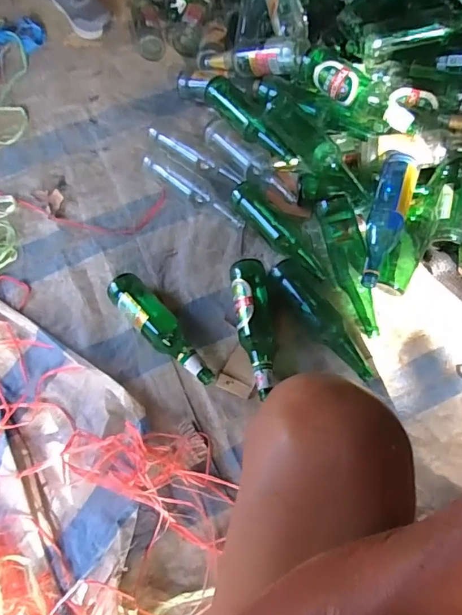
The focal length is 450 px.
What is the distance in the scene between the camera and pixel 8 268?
1021 mm

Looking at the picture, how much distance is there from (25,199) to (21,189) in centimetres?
3.2

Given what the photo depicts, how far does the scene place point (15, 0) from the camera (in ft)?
5.04

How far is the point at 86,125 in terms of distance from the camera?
1204 millimetres

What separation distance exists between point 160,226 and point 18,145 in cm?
45.7

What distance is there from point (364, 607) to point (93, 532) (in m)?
0.63

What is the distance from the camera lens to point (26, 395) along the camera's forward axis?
34.32 inches

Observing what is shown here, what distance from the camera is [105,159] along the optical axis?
113.2 centimetres

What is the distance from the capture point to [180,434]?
798 mm

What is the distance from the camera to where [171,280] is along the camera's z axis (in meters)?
0.95

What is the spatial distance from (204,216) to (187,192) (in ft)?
0.21

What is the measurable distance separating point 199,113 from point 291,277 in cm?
52.8

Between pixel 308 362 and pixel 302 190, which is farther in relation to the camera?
pixel 302 190

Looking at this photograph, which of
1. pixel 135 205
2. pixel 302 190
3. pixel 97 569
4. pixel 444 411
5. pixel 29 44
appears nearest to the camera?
pixel 97 569

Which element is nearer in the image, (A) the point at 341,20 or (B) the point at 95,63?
(A) the point at 341,20

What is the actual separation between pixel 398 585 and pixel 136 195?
3.311 feet

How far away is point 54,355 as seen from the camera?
0.90 meters

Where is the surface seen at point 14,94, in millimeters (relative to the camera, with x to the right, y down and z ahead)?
(-581, -576, 1273)

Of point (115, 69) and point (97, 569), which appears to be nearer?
point (97, 569)

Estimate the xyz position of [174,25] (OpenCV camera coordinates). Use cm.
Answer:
(-15.6, -79.4, 130.6)

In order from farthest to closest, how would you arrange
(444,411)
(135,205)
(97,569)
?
(135,205) → (444,411) → (97,569)

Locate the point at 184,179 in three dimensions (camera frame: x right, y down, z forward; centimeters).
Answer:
(-10.0, -28.2, 101.6)

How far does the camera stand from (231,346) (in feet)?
2.83
